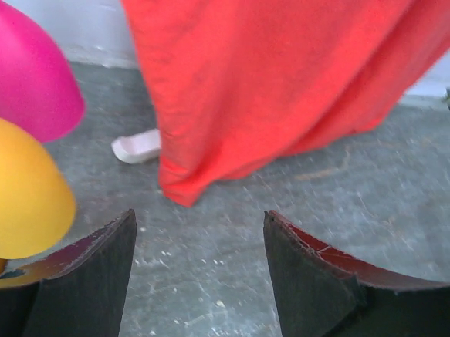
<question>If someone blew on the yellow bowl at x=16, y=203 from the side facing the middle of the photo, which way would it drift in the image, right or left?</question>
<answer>left</answer>
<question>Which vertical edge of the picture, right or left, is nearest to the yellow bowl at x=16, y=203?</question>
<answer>left</answer>
